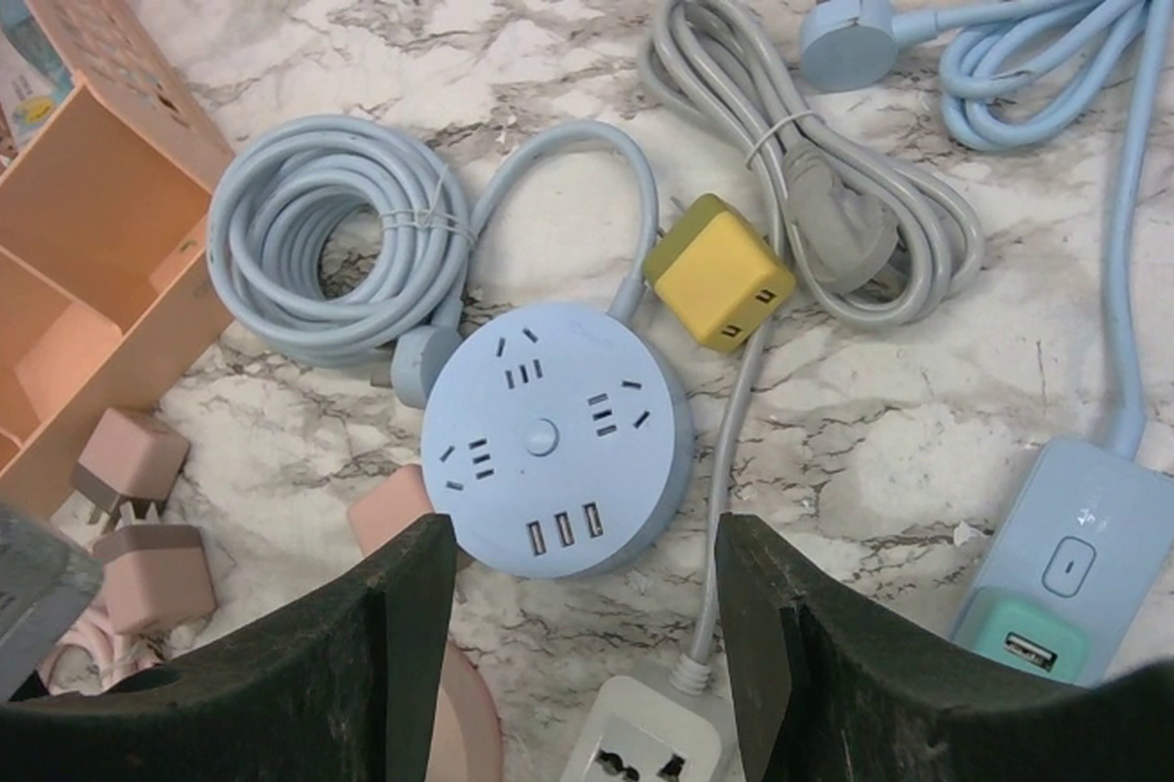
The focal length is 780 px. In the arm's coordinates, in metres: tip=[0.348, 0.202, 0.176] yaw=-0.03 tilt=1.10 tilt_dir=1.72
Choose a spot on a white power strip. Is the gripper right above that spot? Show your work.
White power strip: pixel (657, 743)
Spot straight below the gripper: (743, 556)
Offset right in the picture ≈ -0.027 m
Offset up in the picture ≈ -0.065 m
Picture right, in the arm's axes = (cos(yaw), sin(yaw)) = (cos(-0.03), sin(-0.03)) = (1.000, -0.030)
Picture up, in the arm's axes = (-sin(yaw), cos(yaw)) = (0.030, 1.000)
Move = offset right × picture right + offset up × picture up = -0.027 × (1.000, -0.030) + (-0.065) × (0.030, 1.000) = (-0.029, -0.064) m
Target = tip + move = (0.348, 0.202) + (-0.029, -0.064) = (0.319, 0.138) m
Distance to move = √((-0.029)² + (-0.064)²) = 0.070 m
Lined up (within 0.02 m)? 0.070 ≥ 0.02, so no
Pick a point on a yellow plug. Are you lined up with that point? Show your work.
Yellow plug: pixel (714, 269)
Spot straight below the gripper: (743, 556)
Offset right in the picture ≈ 0.000 m
Offset up in the picture ≈ 0.101 m
Picture right, in the arm's axes = (cos(yaw), sin(yaw)) = (cos(-0.03), sin(-0.03)) = (1.000, -0.030)
Picture up, in the arm's axes = (-sin(yaw), cos(yaw)) = (0.030, 1.000)
Move = offset right × picture right + offset up × picture up = 0.000 × (1.000, -0.030) + 0.101 × (0.030, 1.000) = (0.003, 0.101) m
Target = tip + move = (0.348, 0.202) + (0.003, 0.101) = (0.351, 0.303) m
Distance to move = √(0.003² + 0.101²) = 0.101 m
Lined up (within 0.02 m)? 0.101 ≥ 0.02, so no
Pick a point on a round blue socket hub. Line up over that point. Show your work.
Round blue socket hub: pixel (557, 421)
Spot straight below the gripper: (743, 556)
Offset right in the picture ≈ -0.065 m
Offset up in the picture ≈ 0.051 m
Picture right, in the arm's axes = (cos(yaw), sin(yaw)) = (cos(-0.03), sin(-0.03)) = (1.000, -0.030)
Picture up, in the arm's axes = (-sin(yaw), cos(yaw)) = (0.030, 1.000)
Move = offset right × picture right + offset up × picture up = -0.065 × (1.000, -0.030) + 0.051 × (0.030, 1.000) = (-0.063, 0.053) m
Target = tip + move = (0.348, 0.202) + (-0.063, 0.053) = (0.285, 0.255) m
Distance to move = √((-0.063)² + 0.053²) = 0.082 m
Lined up already (within 0.02 m)? 0.082 ≥ 0.02, so no
